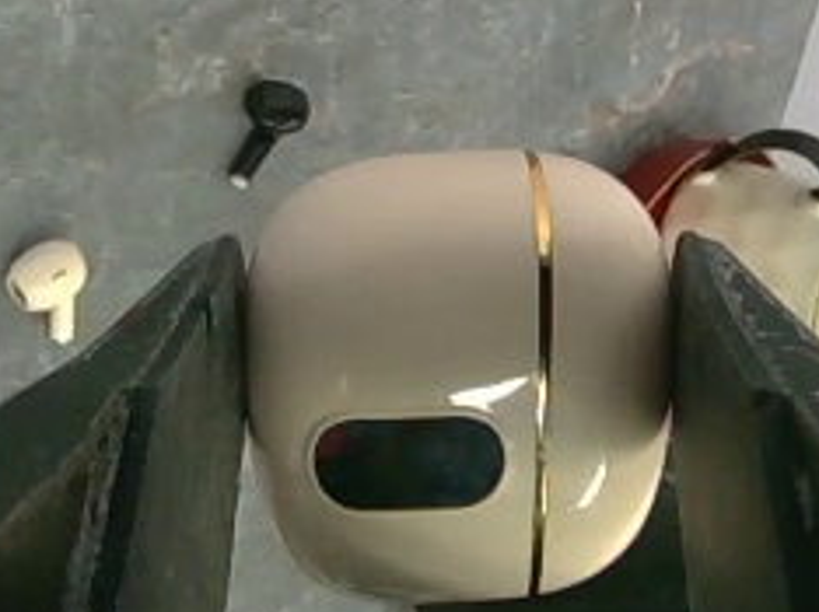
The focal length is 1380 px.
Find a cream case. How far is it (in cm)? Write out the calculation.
Location: (463, 438)
Endpoints: (458, 152), (458, 599)
Apparent size = 599 - 152 = 447 px
True size ≈ 4.8 cm
Depth = focal length · true size / apparent size = 1380 · 4.8 / 447 = 14.8 cm
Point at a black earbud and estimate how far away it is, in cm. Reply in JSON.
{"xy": [271, 124], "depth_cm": 38.5}
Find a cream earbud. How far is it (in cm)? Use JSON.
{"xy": [50, 285], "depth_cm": 33.1}
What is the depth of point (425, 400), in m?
0.135
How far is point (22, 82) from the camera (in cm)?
31.6
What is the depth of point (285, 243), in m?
0.140
